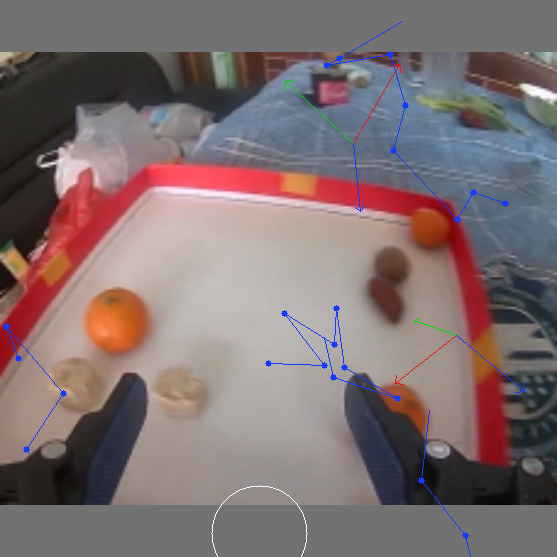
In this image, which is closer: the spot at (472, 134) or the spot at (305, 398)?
The spot at (305, 398)
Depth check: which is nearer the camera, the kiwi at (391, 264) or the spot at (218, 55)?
The kiwi at (391, 264)
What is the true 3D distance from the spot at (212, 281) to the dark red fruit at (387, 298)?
Roughly 10.5 cm
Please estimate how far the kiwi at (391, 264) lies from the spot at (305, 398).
Roughly 9.7 cm
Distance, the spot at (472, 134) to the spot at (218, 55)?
Roughly 128.8 cm
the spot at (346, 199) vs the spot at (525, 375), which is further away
The spot at (346, 199)
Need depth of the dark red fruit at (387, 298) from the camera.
Roughly 19.5 cm
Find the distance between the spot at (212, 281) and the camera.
Roughly 21.6 cm
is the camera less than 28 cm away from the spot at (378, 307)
Yes
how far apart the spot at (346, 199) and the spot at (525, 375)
Roughly 18.1 cm
